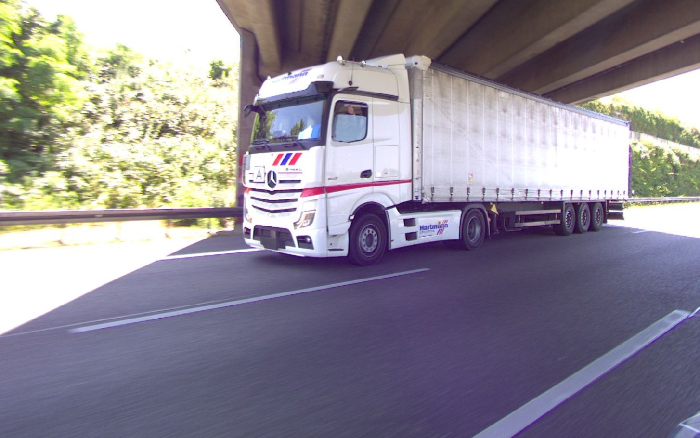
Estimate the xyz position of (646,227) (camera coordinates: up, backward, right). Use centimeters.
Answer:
(-25, -1883, 1098)

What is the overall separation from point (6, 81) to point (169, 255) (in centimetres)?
1147

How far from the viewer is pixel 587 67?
1569 centimetres

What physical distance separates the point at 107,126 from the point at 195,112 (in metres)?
4.39

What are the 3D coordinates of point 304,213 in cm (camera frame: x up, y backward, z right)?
(11, -882, -85)

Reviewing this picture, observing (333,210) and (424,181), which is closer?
(333,210)

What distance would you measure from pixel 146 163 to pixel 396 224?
11.4 metres

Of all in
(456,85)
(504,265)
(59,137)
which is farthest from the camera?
(59,137)

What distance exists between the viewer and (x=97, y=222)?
526 inches

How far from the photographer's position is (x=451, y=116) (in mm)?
10587

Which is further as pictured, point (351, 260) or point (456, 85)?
point (456, 85)

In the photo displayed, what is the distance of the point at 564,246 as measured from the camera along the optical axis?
12.2 m

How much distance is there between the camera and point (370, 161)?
8.91 meters

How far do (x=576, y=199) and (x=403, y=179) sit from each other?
8574 millimetres

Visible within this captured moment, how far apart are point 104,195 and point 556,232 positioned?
566 inches

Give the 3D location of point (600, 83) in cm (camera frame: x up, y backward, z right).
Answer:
(499, -1871, 947)

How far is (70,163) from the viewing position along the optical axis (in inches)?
573

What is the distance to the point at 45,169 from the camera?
13996 millimetres

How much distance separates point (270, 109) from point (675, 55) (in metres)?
12.5

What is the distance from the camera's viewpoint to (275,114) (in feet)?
32.8

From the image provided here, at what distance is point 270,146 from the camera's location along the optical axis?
9454 mm

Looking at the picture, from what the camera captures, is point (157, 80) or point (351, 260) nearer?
point (351, 260)

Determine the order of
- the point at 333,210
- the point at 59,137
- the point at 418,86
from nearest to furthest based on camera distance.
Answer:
the point at 333,210 < the point at 418,86 < the point at 59,137
